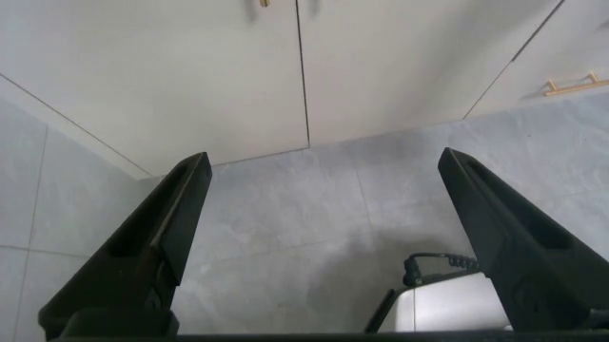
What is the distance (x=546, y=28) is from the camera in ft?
1.60

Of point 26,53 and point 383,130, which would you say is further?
point 383,130

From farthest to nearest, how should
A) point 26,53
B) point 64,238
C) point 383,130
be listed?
point 383,130 → point 64,238 → point 26,53

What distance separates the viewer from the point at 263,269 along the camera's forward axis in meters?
0.74

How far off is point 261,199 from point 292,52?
1.451ft

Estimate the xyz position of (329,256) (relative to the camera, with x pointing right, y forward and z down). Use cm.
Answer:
(6.3, 74.6, 19.4)

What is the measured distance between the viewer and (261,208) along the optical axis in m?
0.80

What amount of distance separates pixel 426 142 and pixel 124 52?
70.4 centimetres

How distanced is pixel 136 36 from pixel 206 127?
21.9 centimetres

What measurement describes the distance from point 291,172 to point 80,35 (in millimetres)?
540

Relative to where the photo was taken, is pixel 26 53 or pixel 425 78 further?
pixel 425 78

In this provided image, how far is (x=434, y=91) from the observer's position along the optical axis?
60.3 cm

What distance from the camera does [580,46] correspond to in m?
0.55

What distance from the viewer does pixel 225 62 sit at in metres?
0.43

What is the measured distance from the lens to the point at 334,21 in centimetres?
39.9

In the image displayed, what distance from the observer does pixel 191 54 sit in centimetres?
40.7

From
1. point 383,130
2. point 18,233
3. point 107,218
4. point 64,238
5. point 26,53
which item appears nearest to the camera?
point 26,53

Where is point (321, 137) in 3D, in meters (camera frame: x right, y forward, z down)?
(0.040, 0.693, -0.080)

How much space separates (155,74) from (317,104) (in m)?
0.27

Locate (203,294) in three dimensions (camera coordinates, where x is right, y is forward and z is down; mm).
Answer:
(-231, 730, 278)

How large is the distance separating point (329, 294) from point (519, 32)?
0.61 metres

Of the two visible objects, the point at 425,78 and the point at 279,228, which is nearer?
the point at 425,78

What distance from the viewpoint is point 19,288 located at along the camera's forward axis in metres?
0.41
